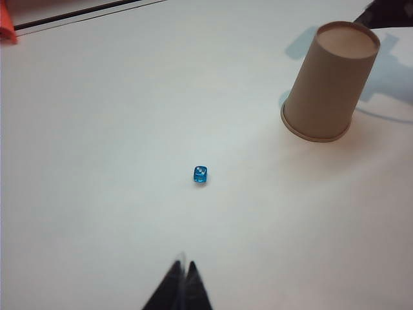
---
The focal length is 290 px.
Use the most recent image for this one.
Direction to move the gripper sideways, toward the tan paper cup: right.
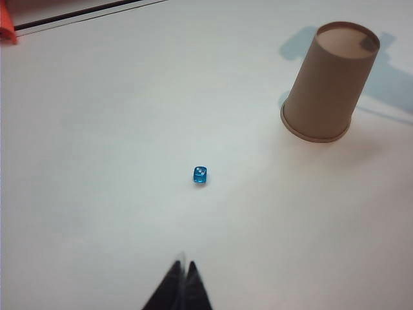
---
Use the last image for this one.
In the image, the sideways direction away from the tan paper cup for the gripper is left.
